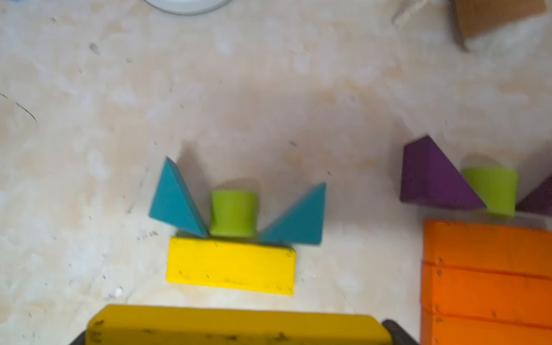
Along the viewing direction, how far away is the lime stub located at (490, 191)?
22.9 cm
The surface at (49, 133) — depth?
20.5 cm
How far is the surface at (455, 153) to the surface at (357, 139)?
7.3 cm
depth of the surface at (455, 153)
24.6 cm
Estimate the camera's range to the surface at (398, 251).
22.8 cm
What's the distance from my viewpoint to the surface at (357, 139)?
23.8 cm
